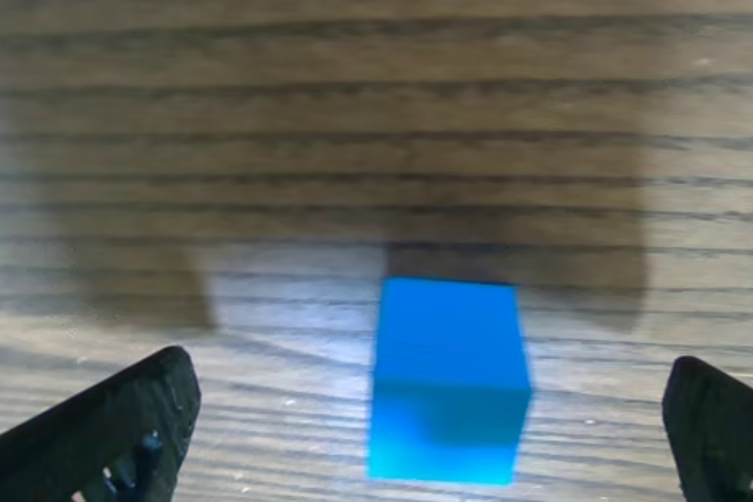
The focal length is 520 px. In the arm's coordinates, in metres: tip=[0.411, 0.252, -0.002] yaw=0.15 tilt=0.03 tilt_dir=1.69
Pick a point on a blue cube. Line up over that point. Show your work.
Blue cube: pixel (449, 381)
Spot straight below the gripper: (429, 382)
Offset right in the picture ≈ 0.003 m
Offset up in the picture ≈ 0.014 m
Picture right, in the arm's axes = (cos(yaw), sin(yaw)) = (cos(0.15), sin(0.15)) = (0.989, 0.149)
Picture up, in the arm's axes = (-sin(yaw), cos(yaw)) = (-0.149, 0.989)
Move = offset right × picture right + offset up × picture up = 0.003 × (0.989, 0.149) + 0.014 × (-0.149, 0.989) = (0.001, 0.014) m
New position = tip + move = (0.411, 0.252) + (0.001, 0.014) = (0.412, 0.266) m
Length of the move = √(0.001² + 0.014²) = 0.014 m
Lined up to begin with (within 0.02 m)? 0.014 < 0.02, so yes
